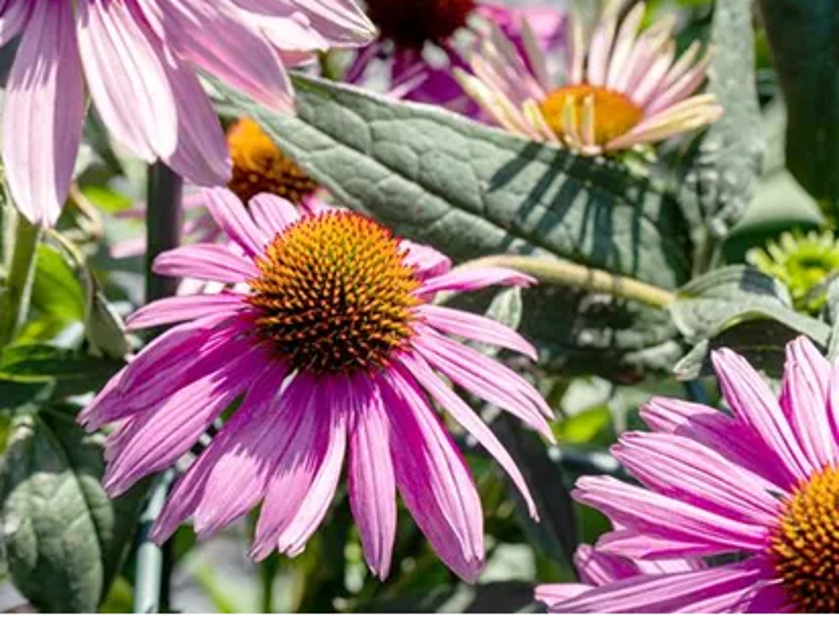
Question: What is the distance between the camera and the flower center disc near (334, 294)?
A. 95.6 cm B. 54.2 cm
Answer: B

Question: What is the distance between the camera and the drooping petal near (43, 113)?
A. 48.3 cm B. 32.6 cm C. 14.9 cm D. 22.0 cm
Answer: A

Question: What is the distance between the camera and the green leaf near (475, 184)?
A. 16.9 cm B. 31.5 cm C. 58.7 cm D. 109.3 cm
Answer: C

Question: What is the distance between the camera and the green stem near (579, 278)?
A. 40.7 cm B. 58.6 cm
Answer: B

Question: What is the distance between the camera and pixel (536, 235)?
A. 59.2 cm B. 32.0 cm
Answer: A

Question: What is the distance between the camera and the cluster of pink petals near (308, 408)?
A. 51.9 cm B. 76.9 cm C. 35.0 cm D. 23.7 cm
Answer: A

